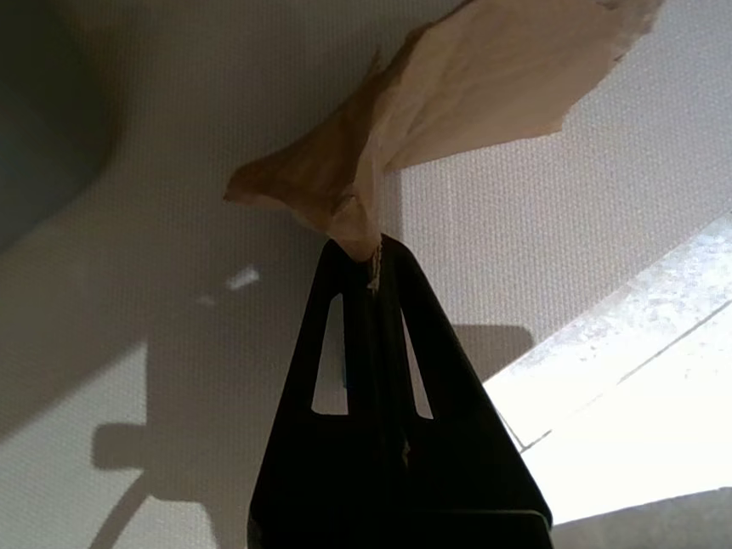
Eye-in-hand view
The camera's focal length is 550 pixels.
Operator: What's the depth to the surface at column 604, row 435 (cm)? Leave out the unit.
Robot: 60.1
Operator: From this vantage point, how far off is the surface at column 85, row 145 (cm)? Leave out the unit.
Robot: 16.7
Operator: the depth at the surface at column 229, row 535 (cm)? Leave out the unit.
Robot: 15.9
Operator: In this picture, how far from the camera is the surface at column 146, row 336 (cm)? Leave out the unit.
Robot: 16.3
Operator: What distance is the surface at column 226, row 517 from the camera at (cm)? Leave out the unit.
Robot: 15.9
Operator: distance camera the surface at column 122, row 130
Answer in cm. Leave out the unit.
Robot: 17.2
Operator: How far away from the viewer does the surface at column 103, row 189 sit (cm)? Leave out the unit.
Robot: 16.9
